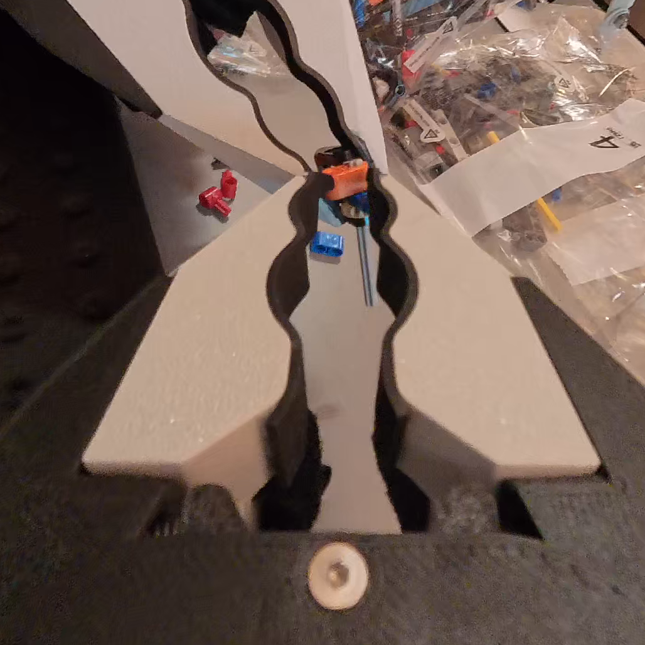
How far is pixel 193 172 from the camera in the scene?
23.8cm

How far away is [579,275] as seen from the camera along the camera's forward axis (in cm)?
26.9

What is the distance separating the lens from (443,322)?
85mm

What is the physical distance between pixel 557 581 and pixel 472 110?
0.29 meters

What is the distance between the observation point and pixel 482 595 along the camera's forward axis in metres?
0.05

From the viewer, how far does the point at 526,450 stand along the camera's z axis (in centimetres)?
6.8

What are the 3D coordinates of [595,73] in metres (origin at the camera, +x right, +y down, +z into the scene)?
(0.181, -0.166, 0.301)

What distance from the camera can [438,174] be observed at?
0.28 meters

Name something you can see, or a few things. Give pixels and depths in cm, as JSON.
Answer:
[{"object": "orange connector", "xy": [344, 179], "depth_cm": 14.9}]

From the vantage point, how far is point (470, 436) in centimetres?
7.0

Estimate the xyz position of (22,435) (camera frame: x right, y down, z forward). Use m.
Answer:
(-0.039, 0.013, 0.072)

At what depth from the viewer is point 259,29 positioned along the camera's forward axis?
279 mm
